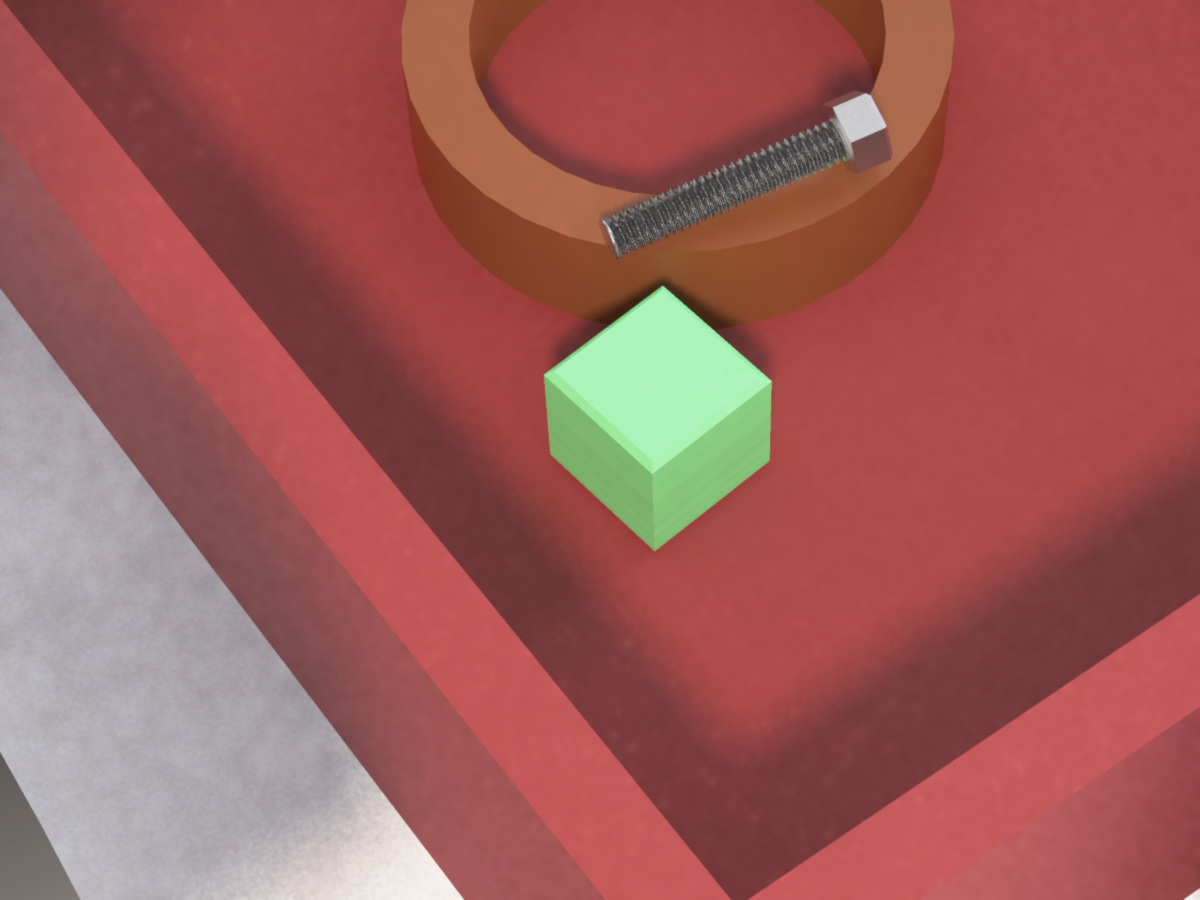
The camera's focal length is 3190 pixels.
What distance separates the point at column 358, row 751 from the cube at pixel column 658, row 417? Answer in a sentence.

The Euclidean distance from the point at column 358, row 751 to the cube at pixel column 658, row 417 measures 7.4 cm.

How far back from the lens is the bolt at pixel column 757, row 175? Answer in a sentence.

The bolt at pixel column 757, row 175 is at a depth of 55.1 cm.

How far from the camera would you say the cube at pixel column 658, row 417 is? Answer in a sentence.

Seen from the camera, the cube at pixel column 658, row 417 lies at a depth of 53.1 cm.

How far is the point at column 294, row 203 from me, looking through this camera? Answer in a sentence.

The camera's distance to the point at column 294, row 203 comes out to 59.2 cm.

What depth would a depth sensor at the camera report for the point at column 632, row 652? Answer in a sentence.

The point at column 632, row 652 lies at roughly 53.8 cm from the camera.

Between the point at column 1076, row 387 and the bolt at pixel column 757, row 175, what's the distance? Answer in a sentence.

From the point at column 1076, row 387 to the bolt at pixel column 757, row 175 it is 6.9 cm.

